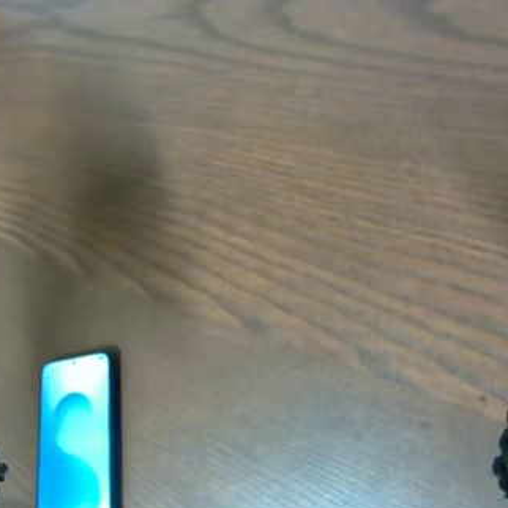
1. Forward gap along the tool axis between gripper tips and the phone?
20 centimetres.
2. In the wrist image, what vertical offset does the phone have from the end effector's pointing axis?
22 centimetres down.
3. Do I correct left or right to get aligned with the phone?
Left.
